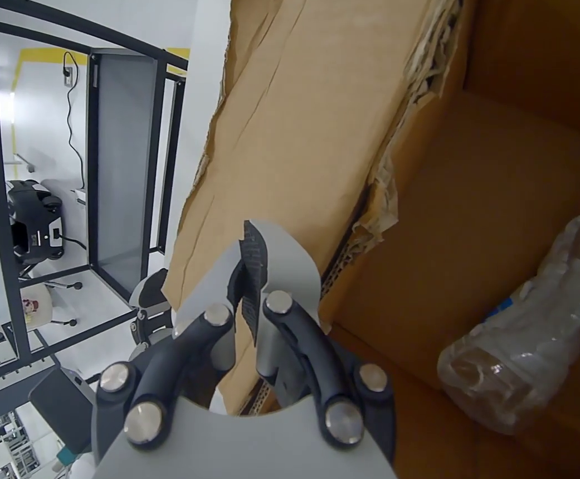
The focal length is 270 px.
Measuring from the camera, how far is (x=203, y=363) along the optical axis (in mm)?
74

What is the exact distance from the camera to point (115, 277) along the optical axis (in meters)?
0.88

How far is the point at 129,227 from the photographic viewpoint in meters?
0.80

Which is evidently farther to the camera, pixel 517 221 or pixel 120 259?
pixel 120 259

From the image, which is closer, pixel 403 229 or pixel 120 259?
pixel 403 229

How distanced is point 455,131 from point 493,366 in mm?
167

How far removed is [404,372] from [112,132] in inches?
37.49

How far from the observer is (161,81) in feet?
2.06

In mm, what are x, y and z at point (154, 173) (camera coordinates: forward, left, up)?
(702, 381, 175)

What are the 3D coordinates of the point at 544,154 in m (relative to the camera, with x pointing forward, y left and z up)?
(0.182, -0.169, 0.056)

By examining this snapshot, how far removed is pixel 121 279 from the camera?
0.86 meters

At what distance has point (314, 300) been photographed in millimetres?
93

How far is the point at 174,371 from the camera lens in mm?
65

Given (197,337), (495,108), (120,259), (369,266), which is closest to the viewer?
(197,337)

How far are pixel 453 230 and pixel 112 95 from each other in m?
0.95

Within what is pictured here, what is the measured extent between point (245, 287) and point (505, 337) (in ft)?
0.60

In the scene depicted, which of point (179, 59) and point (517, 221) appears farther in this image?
point (179, 59)

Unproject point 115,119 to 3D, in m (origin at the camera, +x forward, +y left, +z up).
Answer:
(0.746, 0.542, 0.366)

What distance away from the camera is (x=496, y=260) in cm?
21.0

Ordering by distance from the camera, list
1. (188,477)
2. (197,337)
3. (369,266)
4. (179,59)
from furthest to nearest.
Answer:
1. (179,59)
2. (369,266)
3. (197,337)
4. (188,477)

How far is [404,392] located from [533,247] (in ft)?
0.49

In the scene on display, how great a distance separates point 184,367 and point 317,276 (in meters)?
0.05

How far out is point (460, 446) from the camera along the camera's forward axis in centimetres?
21.0
